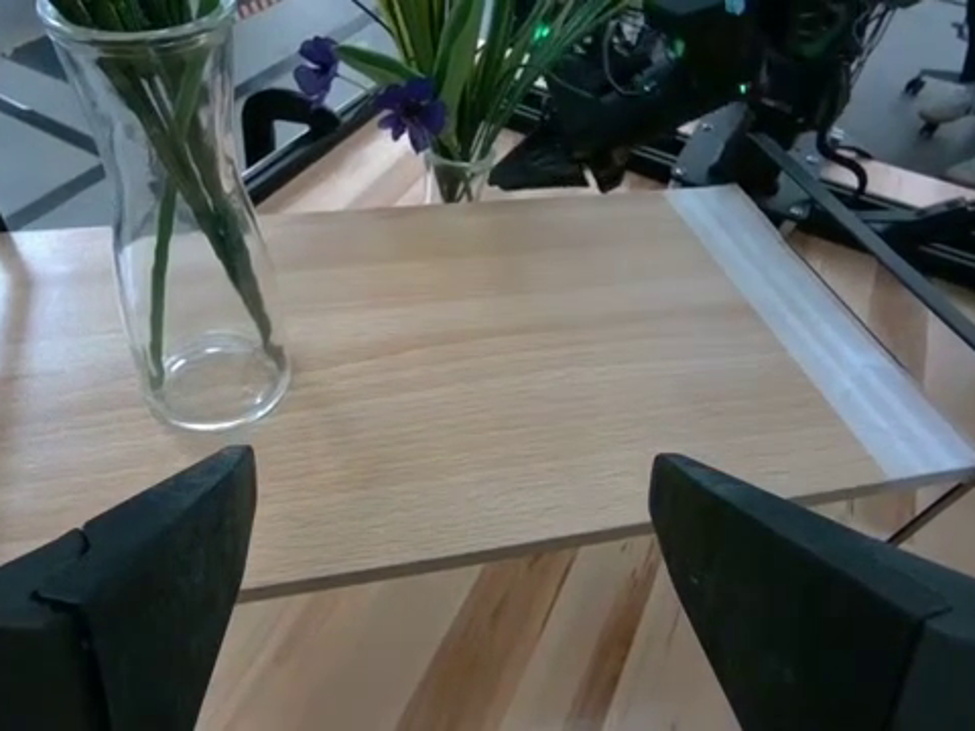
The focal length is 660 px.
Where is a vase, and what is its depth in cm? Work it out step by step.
Pixel: (456, 179)
Edge pixels: (427, 175), (488, 175)
Apparent size = 488 − 427 = 61 px
Actual size ≈ 3.8 cm
Depth = focal length × actual size ÷ apparent size = 660 × 3.8 ÷ 61 = 41.1 cm
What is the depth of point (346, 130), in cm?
66.9
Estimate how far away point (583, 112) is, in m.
0.446
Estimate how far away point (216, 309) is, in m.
0.230
